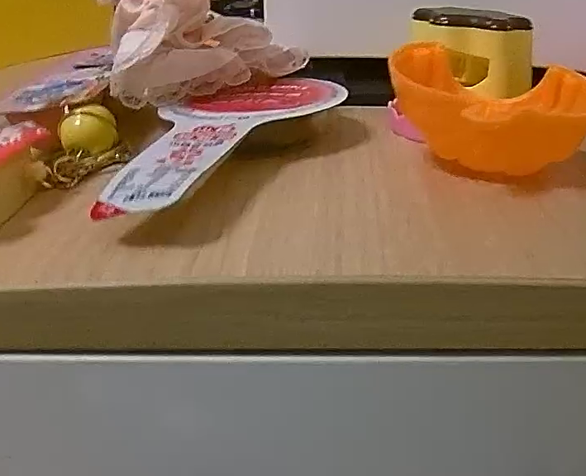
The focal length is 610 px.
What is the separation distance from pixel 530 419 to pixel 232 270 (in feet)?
0.23

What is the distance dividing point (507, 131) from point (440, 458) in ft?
0.29

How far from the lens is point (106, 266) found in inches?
5.06

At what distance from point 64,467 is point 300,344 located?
2.63 inches

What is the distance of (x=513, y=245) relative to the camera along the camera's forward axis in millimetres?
132

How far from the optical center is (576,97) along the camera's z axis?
7.04 inches

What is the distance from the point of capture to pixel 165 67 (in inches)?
7.24

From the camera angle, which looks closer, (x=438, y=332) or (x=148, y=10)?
(x=438, y=332)

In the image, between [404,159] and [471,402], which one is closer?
[471,402]

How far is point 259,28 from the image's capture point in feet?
0.67

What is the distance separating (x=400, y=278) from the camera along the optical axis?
0.388ft

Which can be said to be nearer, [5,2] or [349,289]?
[349,289]

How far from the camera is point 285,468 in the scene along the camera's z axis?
0.13m

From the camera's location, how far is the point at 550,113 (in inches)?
6.15

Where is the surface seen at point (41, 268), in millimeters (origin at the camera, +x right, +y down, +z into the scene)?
(-56, 5, 131)

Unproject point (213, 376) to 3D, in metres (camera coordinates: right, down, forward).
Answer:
(-0.016, 0.028, 0.124)

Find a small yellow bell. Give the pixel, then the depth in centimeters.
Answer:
[87, 127], 18.2 centimeters

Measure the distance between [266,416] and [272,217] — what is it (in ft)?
0.15
